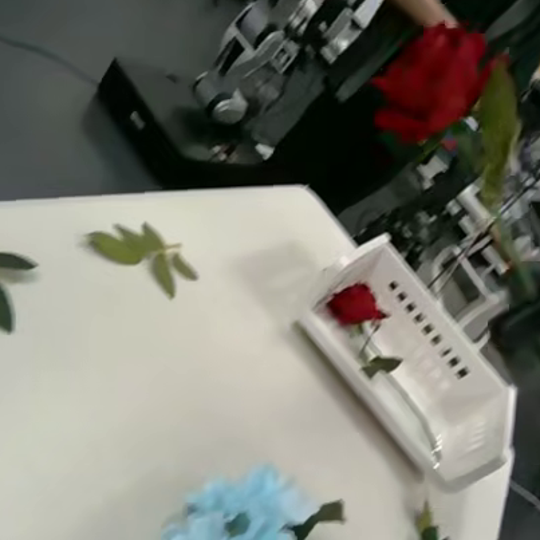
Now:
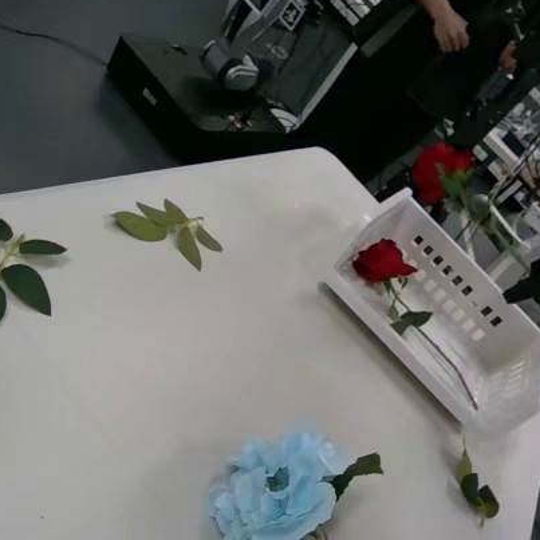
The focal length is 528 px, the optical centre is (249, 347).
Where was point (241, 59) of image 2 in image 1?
[231, 94]
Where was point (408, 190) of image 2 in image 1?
[386, 236]
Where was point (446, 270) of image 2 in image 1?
[418, 317]
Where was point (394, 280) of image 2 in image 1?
[366, 324]
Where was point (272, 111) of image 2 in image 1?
[257, 147]
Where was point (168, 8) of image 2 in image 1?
[163, 38]
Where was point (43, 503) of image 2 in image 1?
out of view
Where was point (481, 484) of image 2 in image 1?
[441, 537]
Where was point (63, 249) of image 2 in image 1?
[33, 265]
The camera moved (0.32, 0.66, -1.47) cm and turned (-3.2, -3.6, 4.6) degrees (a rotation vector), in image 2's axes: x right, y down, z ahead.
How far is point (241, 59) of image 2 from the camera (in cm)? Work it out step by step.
Same point in image 1: (231, 94)
Lens distortion: small
With the camera's turn undone = (231, 94) rotated by (3.2, 3.6, -4.6) degrees = (242, 58)
Parallax in x = 242 - 241 = 1 px, too small to triangulate
Depth by eye ≈ 232.0 cm
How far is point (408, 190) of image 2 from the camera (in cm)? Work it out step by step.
Same point in image 1: (386, 236)
Lens distortion: small
With the camera's turn undone = (386, 236) rotated by (3.2, 3.6, -4.6) degrees = (413, 190)
Parallax in x = 413 - 408 = 5 px, too small to triangulate
Depth by eye ≈ 91.5 cm
